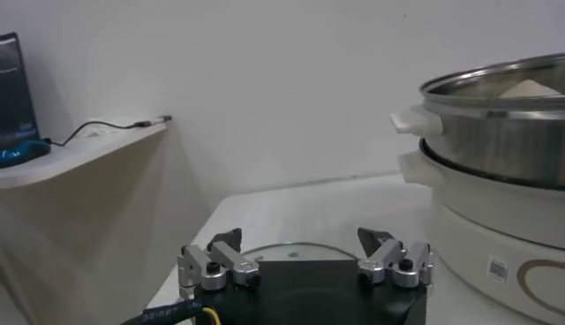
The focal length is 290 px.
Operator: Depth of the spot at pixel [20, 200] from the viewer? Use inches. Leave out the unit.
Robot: 33.6
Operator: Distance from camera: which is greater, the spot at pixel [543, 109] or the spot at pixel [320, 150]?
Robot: spot at pixel [320, 150]
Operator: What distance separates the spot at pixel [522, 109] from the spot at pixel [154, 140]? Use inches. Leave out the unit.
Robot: 28.7
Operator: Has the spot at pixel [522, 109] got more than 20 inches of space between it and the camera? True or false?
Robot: false
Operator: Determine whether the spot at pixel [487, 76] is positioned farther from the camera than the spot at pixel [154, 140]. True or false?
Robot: false
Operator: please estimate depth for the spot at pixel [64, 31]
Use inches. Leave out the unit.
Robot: 26.8
